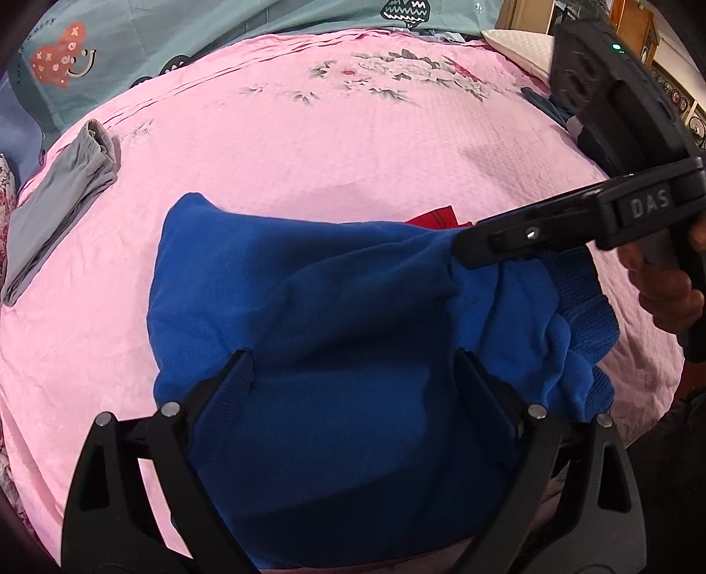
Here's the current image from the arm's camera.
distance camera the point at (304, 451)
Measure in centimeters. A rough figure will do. The camera is 9 cm from the point at (304, 451).
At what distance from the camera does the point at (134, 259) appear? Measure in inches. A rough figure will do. Approximately 7 in.
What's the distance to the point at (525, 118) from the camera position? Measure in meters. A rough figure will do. I'd say 0.31 m.
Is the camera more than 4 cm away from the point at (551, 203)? Yes
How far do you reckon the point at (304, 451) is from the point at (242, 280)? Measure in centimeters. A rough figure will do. About 8 cm apart.
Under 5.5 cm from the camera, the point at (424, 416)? No
